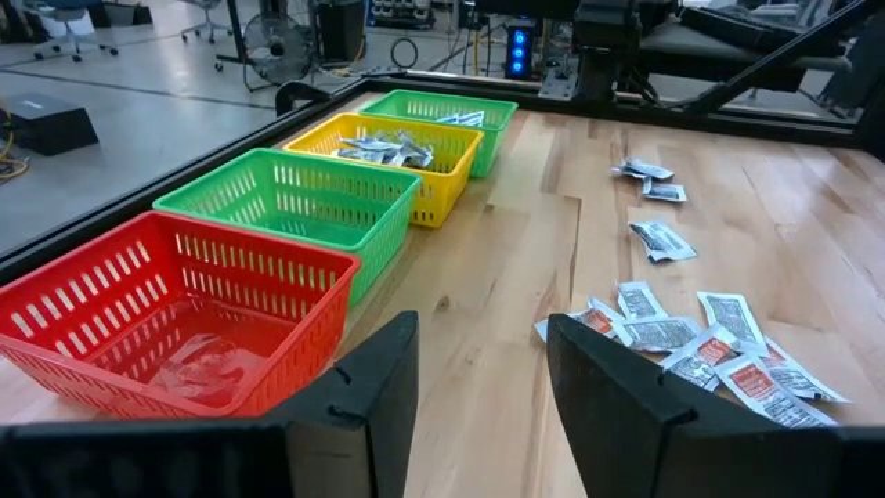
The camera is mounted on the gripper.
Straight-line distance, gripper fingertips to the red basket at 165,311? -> 0.279 m
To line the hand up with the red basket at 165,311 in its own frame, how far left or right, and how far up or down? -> 0.202 m to the left / 0.084 m down
